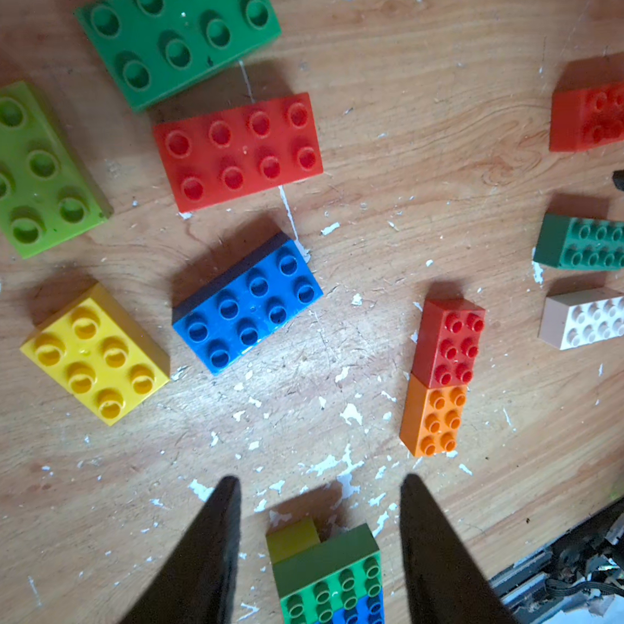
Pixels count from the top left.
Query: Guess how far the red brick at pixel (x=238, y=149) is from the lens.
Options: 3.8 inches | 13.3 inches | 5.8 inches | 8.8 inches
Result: 5.8 inches
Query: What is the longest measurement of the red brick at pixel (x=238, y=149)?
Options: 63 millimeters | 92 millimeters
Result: 63 millimeters
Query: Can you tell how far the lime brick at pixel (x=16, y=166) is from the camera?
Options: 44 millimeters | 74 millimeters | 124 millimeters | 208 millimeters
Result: 124 millimeters
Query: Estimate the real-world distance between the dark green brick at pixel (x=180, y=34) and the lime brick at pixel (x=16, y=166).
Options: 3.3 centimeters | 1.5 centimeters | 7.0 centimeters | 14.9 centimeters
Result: 7.0 centimeters
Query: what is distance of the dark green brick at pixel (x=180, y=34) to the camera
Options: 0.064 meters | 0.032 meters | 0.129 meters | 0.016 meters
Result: 0.129 meters
